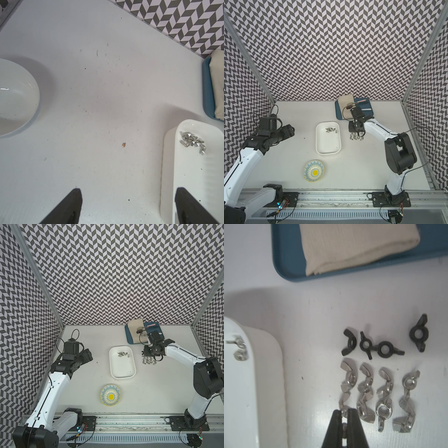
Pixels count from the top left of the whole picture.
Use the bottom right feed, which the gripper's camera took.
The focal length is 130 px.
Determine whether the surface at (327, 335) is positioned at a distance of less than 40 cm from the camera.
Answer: Yes
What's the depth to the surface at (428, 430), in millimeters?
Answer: Around 155 mm.
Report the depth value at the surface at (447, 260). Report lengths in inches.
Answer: Somewhere near 6.1 in.
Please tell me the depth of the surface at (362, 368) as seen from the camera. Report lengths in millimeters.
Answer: Roughly 166 mm.
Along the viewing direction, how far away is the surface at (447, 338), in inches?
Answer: That's 6.1 in.
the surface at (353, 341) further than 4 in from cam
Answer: Yes
